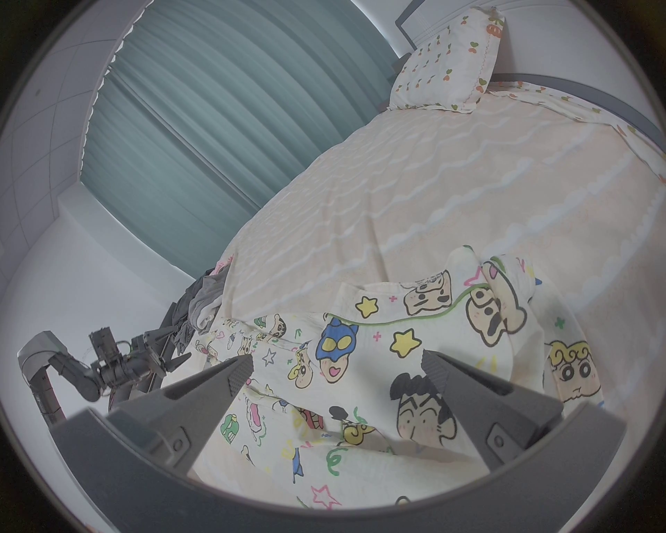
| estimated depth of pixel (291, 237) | 45.5 centimetres |
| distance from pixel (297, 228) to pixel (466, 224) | 39.1 centimetres |
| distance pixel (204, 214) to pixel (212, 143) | 75.3 centimetres |
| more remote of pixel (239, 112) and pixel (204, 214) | pixel (204, 214) |
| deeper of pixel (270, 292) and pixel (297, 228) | pixel (297, 228) |
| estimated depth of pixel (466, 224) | 15.8 centimetres |
